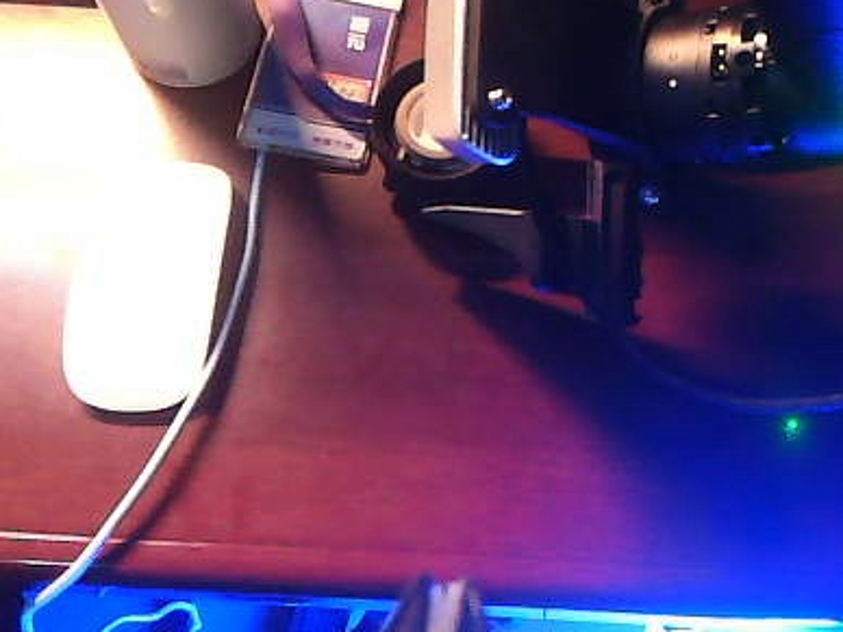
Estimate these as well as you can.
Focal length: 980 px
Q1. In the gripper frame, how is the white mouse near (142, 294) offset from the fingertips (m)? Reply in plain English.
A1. The TCP reaches the white mouse near (142, 294) after a tool-frame translation of 0.161 m left, 0.157 m down and 0.278 m forward.

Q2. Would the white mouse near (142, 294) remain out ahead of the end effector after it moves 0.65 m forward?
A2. no

